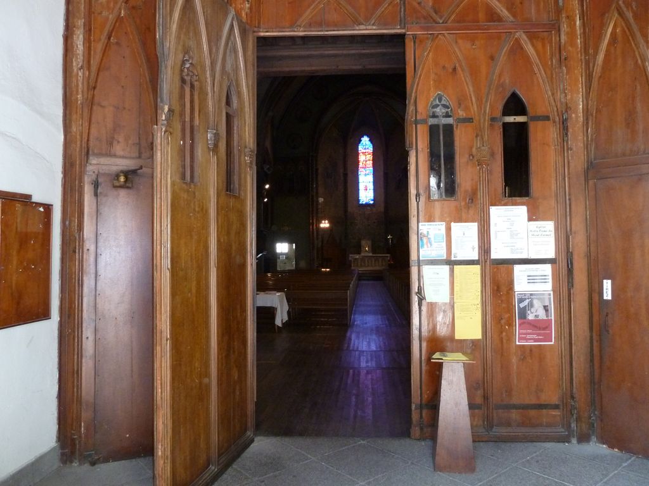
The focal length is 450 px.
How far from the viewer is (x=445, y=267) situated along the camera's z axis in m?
3.88

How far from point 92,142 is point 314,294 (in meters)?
6.79

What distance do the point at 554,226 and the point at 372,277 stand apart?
18.1 metres

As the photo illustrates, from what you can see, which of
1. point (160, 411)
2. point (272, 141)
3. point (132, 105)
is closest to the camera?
point (160, 411)

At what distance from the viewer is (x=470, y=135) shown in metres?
3.90

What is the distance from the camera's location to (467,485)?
118 inches

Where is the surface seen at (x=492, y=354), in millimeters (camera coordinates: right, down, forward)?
(1434, 953, 3811)

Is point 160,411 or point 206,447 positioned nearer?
point 160,411

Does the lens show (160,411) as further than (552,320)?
No

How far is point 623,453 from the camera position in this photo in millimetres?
3479

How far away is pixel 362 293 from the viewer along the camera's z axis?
1634 centimetres

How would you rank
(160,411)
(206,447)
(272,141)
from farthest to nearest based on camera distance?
(272,141)
(206,447)
(160,411)

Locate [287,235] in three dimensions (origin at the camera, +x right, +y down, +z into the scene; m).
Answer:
(-1.92, -0.38, 23.19)

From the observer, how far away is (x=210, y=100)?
322 cm

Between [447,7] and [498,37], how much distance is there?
52cm

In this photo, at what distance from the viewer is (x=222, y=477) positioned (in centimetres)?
316

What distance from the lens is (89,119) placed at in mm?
3518

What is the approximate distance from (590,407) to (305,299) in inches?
262

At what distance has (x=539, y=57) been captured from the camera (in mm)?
3867

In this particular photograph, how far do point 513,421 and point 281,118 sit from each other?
20360mm

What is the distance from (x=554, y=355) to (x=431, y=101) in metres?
2.43

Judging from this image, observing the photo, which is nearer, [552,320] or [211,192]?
[211,192]

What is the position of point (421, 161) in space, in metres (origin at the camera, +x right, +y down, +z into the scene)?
(0.85, -0.72, 3.93)
